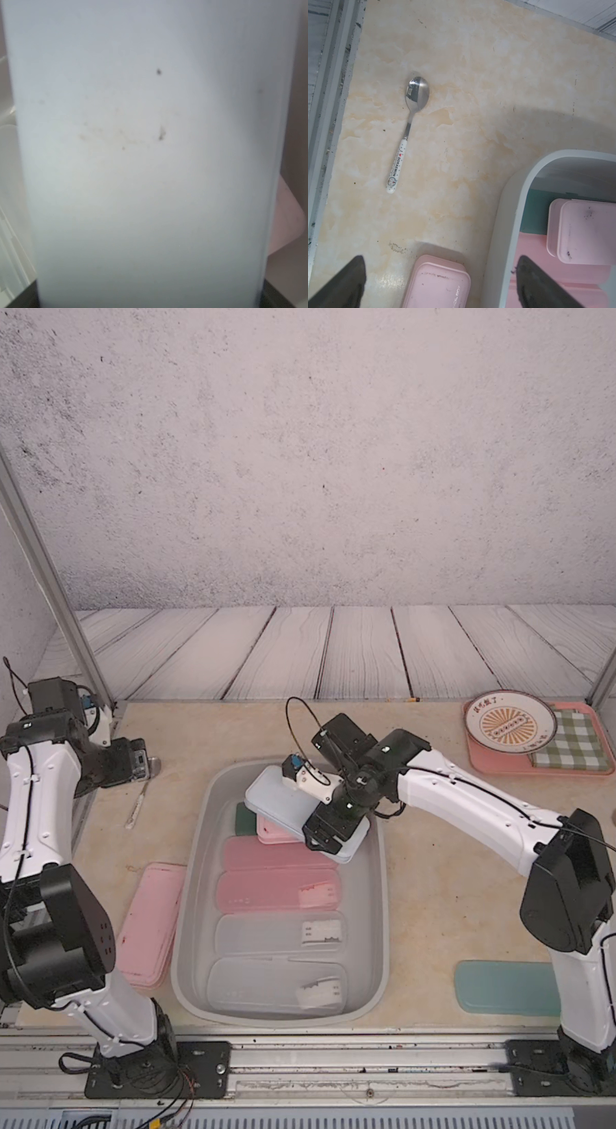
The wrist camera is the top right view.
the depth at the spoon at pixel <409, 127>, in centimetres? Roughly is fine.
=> From where the picture was taken, the spoon at pixel <409, 127> is about 27cm away.
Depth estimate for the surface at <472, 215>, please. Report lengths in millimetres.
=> From where the picture was taken, the surface at <472, 215> is about 297mm away.
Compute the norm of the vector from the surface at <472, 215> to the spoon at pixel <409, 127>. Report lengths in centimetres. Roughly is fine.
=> Straight-line distance, the surface at <472, 215> to the spoon at pixel <409, 127>: 17cm.
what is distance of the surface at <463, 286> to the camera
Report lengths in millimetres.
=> Relative to the camera, the surface at <463, 286> sits at a depth of 257mm.
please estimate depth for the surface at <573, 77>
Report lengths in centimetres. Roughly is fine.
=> The z-distance from the camera to the surface at <573, 77> is 38cm.
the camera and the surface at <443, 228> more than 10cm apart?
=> Yes.
